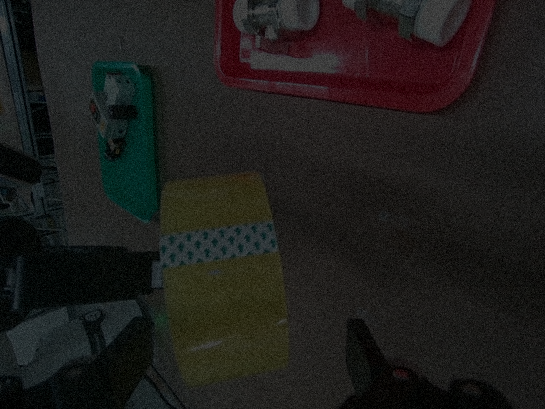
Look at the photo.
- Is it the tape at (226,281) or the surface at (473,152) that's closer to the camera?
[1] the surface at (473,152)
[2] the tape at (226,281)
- [2] the tape at (226,281)
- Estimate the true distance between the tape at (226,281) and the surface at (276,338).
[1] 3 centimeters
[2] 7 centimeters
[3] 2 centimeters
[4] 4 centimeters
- [4] 4 centimeters
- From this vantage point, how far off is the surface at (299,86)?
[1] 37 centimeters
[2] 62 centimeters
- [1] 37 centimeters
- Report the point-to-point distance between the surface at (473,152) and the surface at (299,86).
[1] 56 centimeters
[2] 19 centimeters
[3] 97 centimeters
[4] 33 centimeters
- [2] 19 centimeters
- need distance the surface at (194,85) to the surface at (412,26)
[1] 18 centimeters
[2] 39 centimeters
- [2] 39 centimeters
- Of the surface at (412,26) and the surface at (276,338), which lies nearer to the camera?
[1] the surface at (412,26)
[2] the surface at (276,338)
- [2] the surface at (276,338)
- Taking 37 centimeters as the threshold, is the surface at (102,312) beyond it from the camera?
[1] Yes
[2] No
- [1] Yes
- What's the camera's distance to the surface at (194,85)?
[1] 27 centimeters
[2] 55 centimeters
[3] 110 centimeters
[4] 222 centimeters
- [2] 55 centimeters
